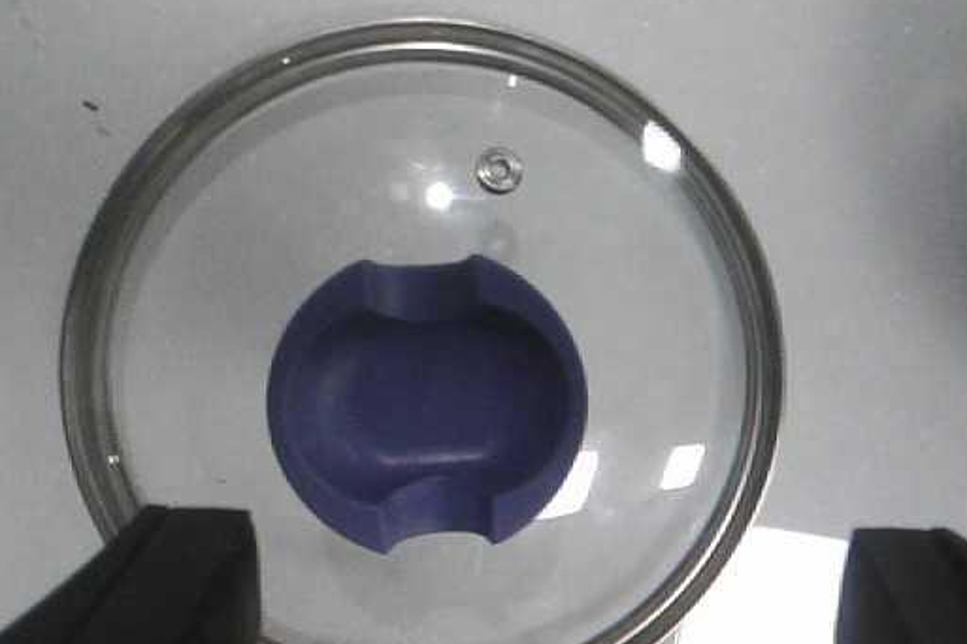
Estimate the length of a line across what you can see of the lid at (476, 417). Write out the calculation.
Actual size ≈ 17.6 cm
Opposite edges: (173, 114), (678, 619)
Size in pixels = √((678 - 173)² + (619 - 114)²) = 714 px
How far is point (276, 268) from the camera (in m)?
0.231
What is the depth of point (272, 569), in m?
0.235
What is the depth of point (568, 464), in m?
0.183
